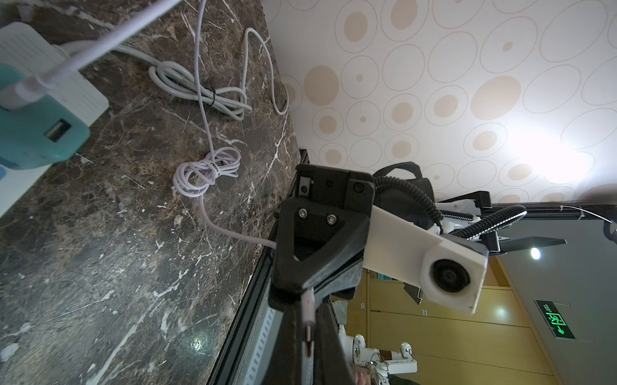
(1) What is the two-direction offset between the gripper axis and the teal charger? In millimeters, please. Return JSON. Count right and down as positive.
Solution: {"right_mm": -132, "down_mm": -62}
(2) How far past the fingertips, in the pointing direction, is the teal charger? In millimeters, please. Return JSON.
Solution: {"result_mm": 51}
